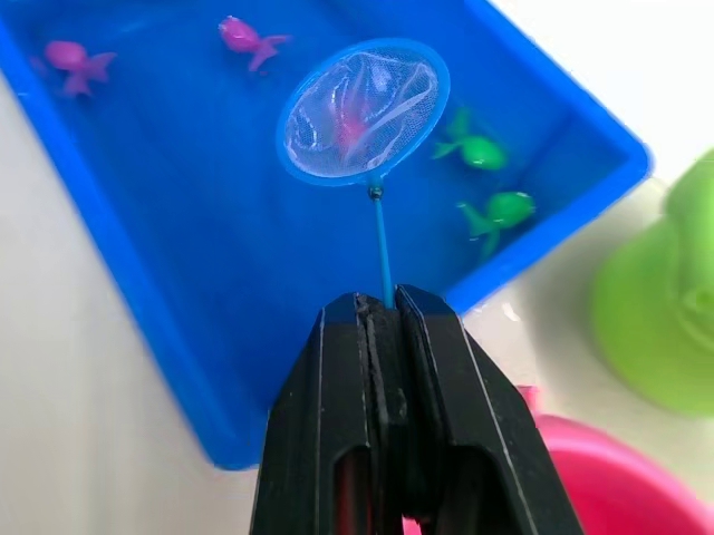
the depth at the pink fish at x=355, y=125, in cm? Roughly 18.4 cm
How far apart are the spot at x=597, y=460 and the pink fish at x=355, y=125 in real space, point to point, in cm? Roughly 14.8 cm
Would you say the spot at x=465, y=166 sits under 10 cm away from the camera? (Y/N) N
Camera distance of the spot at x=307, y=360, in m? Roughly 0.066 m
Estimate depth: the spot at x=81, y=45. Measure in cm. Roughly 24.3 cm
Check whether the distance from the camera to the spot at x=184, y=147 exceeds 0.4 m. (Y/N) N
